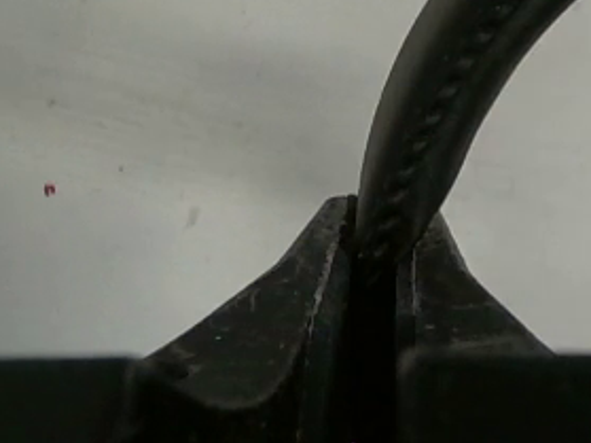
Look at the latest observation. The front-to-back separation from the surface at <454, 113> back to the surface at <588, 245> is 290 mm.
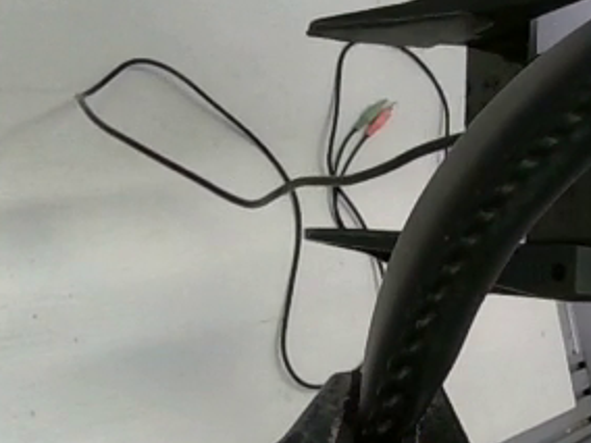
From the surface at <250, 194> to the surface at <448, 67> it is 264 mm.
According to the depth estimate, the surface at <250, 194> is 605 mm from the camera.
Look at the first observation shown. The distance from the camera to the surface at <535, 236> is 387 mm.
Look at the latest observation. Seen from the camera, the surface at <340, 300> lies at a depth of 634 mm.
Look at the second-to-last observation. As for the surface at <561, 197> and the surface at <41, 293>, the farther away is the surface at <561, 197>.
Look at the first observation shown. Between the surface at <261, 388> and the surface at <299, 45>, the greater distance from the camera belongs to the surface at <299, 45>.
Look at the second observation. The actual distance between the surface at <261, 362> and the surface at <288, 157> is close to 157 mm.
